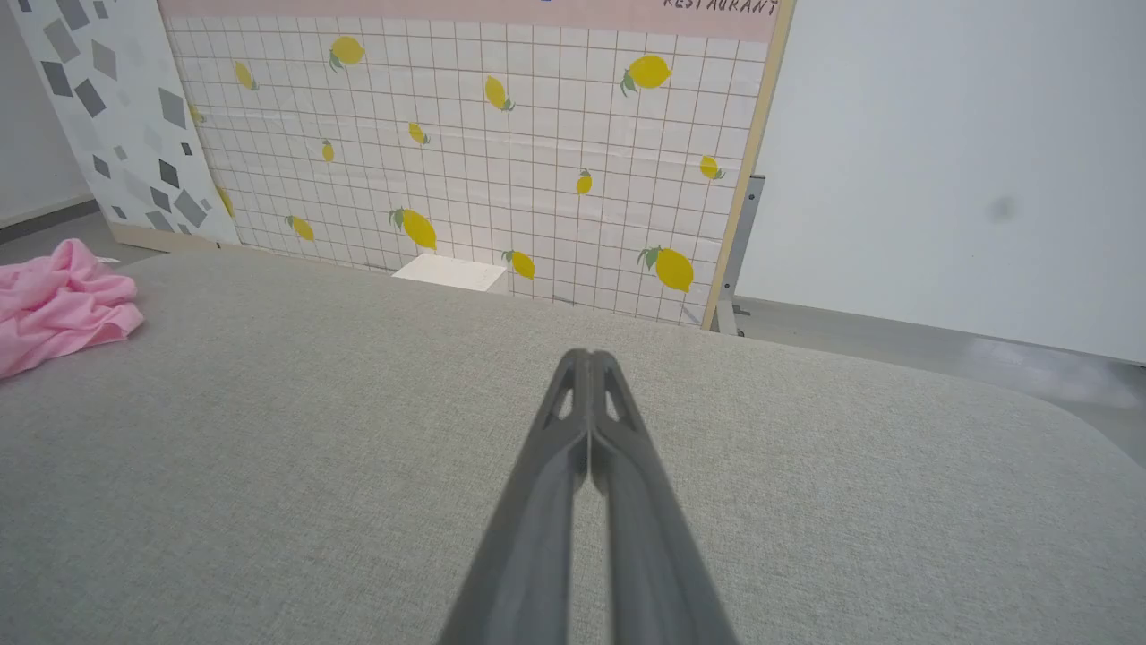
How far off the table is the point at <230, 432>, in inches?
0
